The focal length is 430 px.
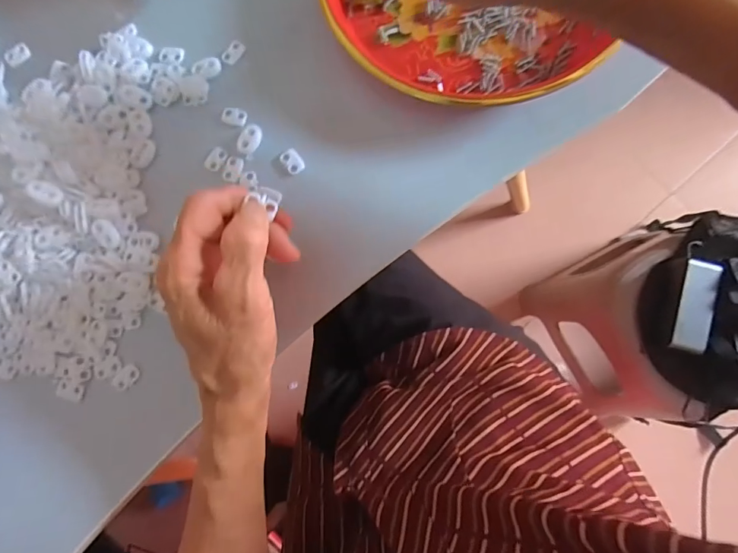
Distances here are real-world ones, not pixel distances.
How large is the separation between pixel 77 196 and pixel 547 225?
95.6 centimetres

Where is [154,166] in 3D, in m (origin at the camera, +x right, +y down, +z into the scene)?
(-0.155, -0.080, 0.309)

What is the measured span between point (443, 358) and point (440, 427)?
6.2 centimetres

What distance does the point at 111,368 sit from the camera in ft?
0.96

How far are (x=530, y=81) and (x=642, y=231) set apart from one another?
84.0 centimetres

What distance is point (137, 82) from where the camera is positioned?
1.026 feet

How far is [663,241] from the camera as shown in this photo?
0.67 m

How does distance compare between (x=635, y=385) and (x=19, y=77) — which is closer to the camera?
(x=19, y=77)

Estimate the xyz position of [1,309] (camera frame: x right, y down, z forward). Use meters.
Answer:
(-0.255, 0.023, 0.296)

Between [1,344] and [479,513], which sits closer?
[479,513]

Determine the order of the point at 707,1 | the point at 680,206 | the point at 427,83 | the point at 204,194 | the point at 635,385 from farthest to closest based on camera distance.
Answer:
the point at 680,206 > the point at 635,385 > the point at 427,83 > the point at 204,194 > the point at 707,1

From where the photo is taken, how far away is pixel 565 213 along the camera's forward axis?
1004 mm

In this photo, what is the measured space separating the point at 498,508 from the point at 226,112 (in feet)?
1.03

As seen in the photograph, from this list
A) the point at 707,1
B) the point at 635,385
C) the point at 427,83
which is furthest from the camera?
the point at 635,385

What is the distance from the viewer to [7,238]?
0.30 m

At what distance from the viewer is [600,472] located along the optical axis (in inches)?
13.78

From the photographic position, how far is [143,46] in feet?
1.05

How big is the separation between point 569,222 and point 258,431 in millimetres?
958

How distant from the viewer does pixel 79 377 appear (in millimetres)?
290

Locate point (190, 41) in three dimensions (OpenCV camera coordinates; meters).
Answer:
(-0.136, -0.179, 0.326)

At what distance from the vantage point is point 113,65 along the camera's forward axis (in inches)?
12.37

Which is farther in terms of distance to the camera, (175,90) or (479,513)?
(175,90)

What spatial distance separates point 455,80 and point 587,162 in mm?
811
